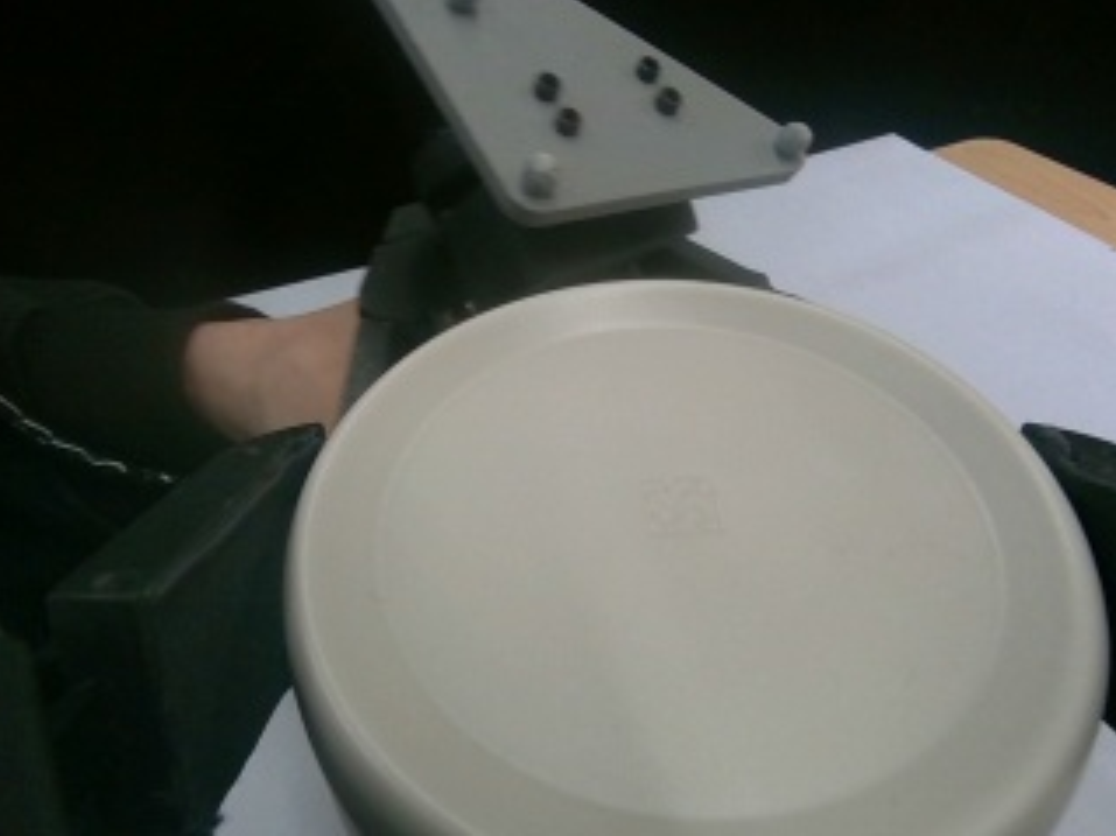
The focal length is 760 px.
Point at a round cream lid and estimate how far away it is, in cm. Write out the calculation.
Pixel: (694, 582)
Edge pixels: (292, 559), (1086, 559)
Size in the image = 1086 − 292 = 794 px
Actual size ≈ 7.5 cm
Distance = focal length × actual size / size in the image = 760 × 7.5 / 794 = 7.2 cm
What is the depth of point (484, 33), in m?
0.122
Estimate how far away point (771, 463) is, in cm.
7.9
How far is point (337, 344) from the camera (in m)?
0.211
